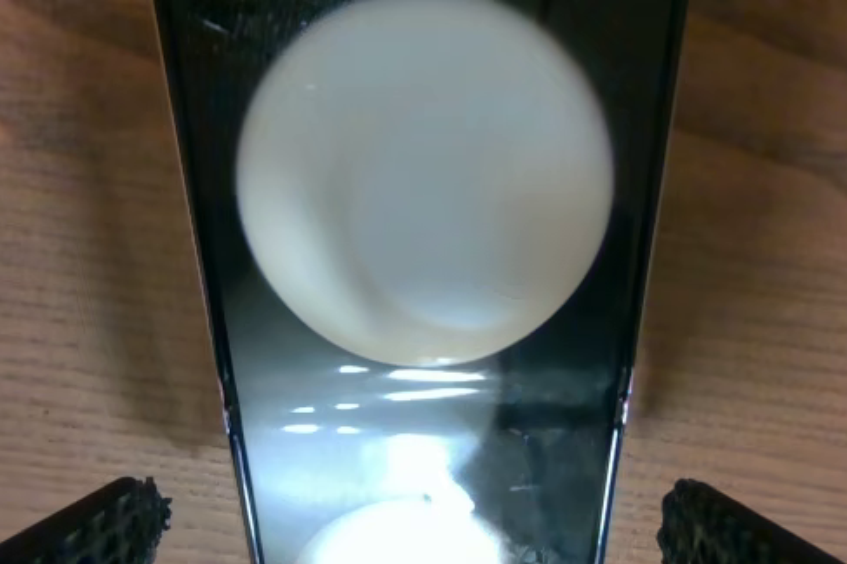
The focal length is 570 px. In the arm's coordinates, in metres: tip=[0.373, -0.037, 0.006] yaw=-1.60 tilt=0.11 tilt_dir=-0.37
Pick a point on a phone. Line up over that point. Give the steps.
Phone: at (428, 476)
Going straight down, the gripper lands at: (407, 464)
Error right in the image ≈ 0.005 m
Error up in the image ≈ -0.003 m
Image right, in the arm's axes = (cos(yaw), sin(yaw)) = (cos(-1.60), sin(-1.60)) = (-0.029, -1.000)
Image up, in the arm's axes = (-sin(yaw), cos(yaw)) = (1.000, -0.029)
Move = error right · image right + error up · image up = 0.005 · (-0.029, -1.000) + (-0.003) · (1.000, -0.029) = (-0.003, -0.005) m
New position = tip + move = (0.373, -0.037) + (-0.003, -0.005) = (0.370, -0.042) m
Length of the move = √((-0.003)² + (-0.005)²) = 0.006 m
Already lined up (within 0.02 m)? 0.006 < 0.02, so yes
